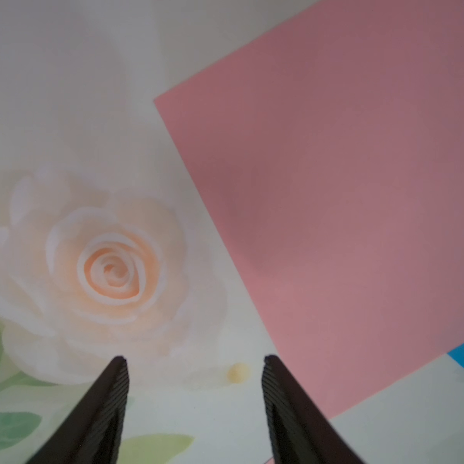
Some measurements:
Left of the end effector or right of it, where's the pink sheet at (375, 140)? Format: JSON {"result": "right"}
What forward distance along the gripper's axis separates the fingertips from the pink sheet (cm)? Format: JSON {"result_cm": 5.6}
